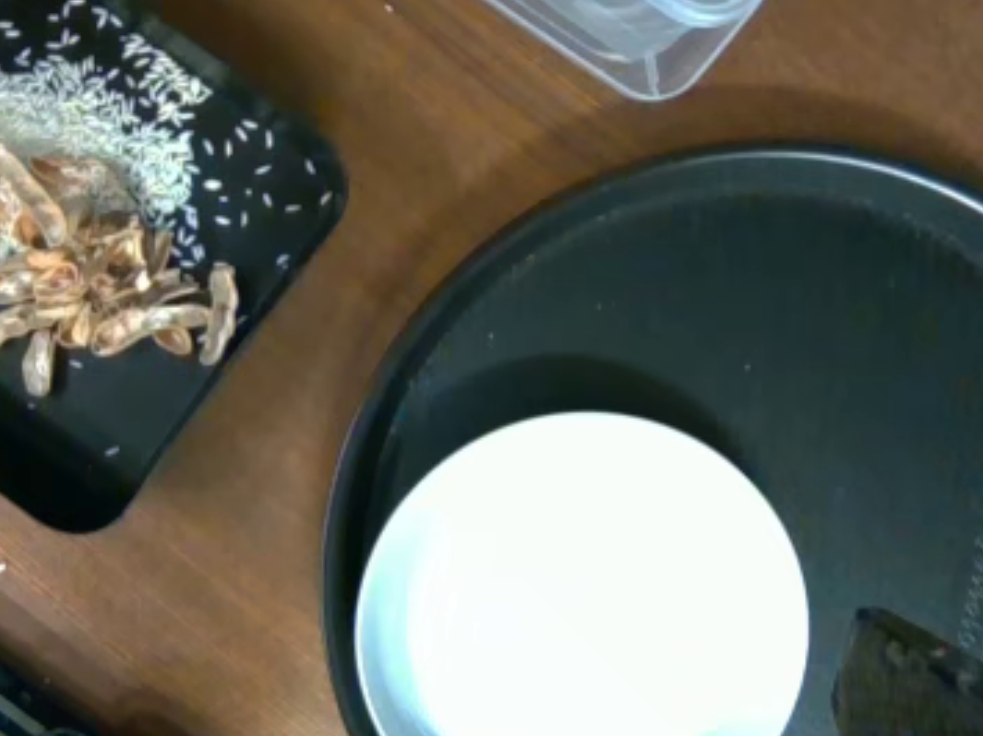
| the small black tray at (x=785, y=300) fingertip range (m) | 0.331 |
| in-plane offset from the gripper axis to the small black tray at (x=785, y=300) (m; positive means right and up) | (0.158, -0.078) |
